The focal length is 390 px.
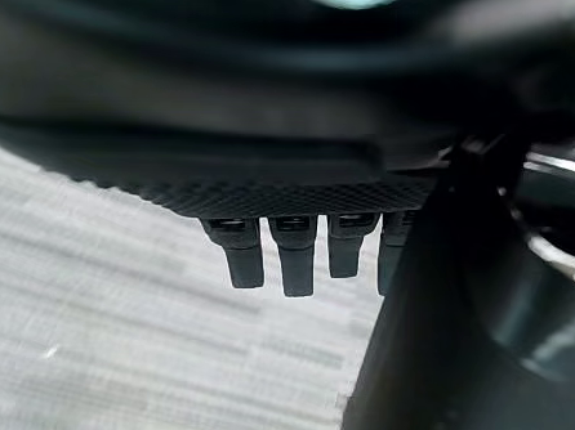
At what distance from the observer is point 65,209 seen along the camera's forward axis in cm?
64.6

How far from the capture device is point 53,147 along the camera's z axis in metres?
0.068

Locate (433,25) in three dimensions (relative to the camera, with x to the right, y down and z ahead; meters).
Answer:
(0.017, -0.022, 0.048)

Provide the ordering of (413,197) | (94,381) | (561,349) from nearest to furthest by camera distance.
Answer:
(561,349)
(413,197)
(94,381)

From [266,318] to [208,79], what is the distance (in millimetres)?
606

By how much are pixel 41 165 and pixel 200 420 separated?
58.1 cm

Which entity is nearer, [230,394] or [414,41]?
[414,41]

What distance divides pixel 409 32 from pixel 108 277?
64.6cm

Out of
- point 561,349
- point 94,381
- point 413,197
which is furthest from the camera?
point 94,381

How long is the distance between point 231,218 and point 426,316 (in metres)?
0.065

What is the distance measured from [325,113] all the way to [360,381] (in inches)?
1.98

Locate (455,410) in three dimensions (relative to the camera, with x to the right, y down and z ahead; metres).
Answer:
(0.025, 0.029, 0.054)

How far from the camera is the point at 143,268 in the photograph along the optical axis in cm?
63.1

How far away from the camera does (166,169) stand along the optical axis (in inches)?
2.94

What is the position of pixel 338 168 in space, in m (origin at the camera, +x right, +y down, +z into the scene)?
(0.009, -0.008, 0.068)

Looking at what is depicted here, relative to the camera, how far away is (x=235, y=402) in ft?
1.891

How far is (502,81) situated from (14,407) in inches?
26.55

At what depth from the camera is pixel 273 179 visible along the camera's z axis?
7.7 cm

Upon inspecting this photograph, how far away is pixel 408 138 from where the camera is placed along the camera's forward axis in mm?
60

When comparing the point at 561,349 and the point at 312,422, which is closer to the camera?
the point at 561,349

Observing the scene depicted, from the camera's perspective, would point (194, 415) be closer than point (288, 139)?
No

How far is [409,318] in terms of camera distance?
0.200 ft

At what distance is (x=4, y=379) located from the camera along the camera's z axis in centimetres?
54.4
